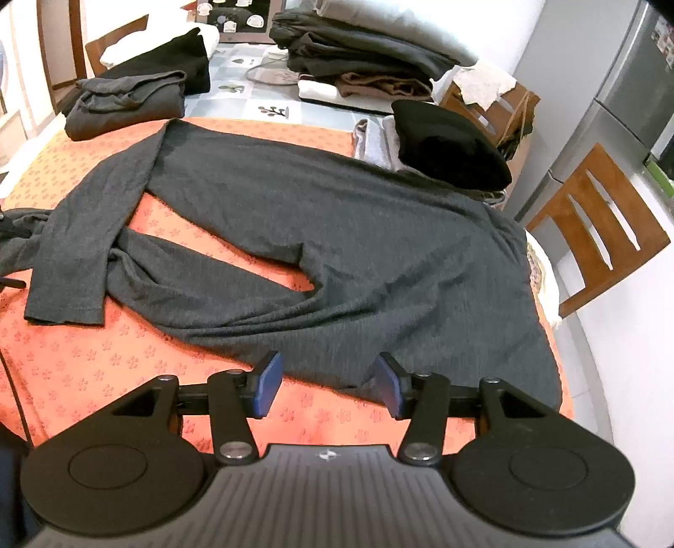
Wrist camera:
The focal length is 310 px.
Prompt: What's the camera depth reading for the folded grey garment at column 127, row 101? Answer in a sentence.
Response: By my estimate, the folded grey garment at column 127, row 101 is 13.8 in from the camera.

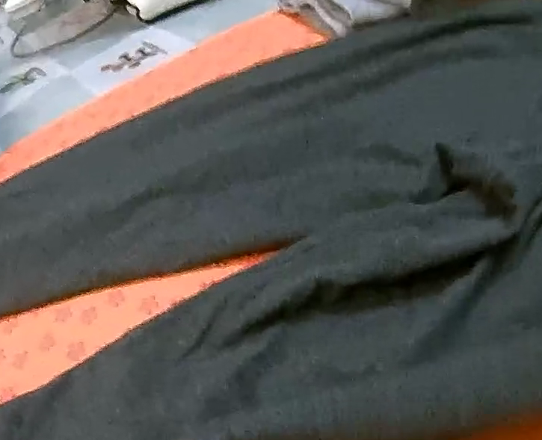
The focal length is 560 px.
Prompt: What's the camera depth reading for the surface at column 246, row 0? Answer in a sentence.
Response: By my estimate, the surface at column 246, row 0 is 21.6 in from the camera.

